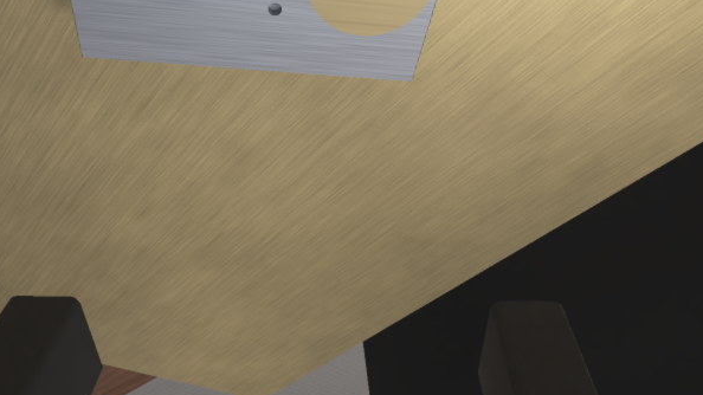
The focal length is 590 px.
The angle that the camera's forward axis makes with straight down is 50 deg.
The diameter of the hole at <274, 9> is 0.004 meters.
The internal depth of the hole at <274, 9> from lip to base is 0.003 meters.
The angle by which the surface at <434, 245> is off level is 0 deg.
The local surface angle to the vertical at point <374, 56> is 90 deg.
